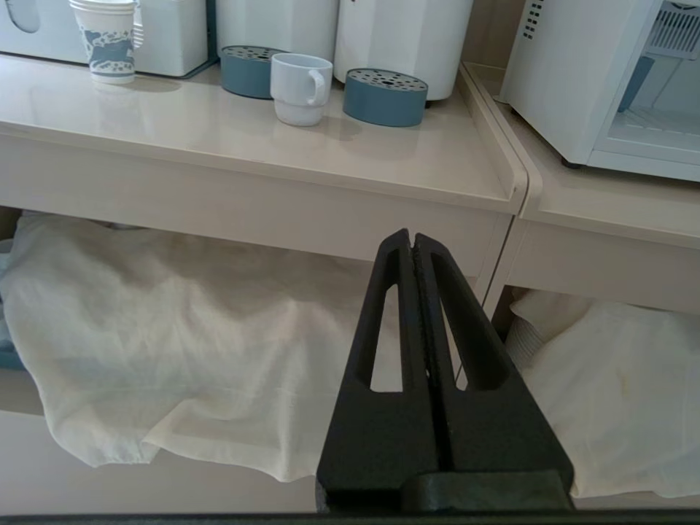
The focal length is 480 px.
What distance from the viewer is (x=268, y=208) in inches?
21.13

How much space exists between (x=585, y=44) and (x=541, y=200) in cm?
23.1

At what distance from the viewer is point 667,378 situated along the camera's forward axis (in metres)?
0.74

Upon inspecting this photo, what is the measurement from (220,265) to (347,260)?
0.21 metres

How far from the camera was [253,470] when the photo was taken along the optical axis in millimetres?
811

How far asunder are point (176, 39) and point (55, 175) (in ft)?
0.93

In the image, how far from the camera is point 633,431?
0.78 metres

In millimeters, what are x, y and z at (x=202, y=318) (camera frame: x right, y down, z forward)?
(-232, 87, 771)

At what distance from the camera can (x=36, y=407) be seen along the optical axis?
31.41 inches

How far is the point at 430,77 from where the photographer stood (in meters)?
0.74

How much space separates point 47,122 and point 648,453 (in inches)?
38.62

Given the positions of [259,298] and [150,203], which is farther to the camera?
[259,298]

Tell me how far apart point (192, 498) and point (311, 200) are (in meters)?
0.66

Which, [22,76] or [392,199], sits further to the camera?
[22,76]

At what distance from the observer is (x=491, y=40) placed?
105.9 cm

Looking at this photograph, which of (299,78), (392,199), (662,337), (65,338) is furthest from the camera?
(65,338)

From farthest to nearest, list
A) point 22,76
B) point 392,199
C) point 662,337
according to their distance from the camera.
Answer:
1. point 662,337
2. point 22,76
3. point 392,199

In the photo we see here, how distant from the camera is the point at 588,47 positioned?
0.58m

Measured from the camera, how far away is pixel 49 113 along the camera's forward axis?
53.9 cm

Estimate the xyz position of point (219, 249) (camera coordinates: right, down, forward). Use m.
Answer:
(-0.221, -0.022, 0.830)

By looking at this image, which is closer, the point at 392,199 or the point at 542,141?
the point at 392,199

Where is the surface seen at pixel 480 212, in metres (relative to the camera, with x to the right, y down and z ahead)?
(0.141, -0.054, 0.515)

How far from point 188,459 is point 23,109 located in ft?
1.84
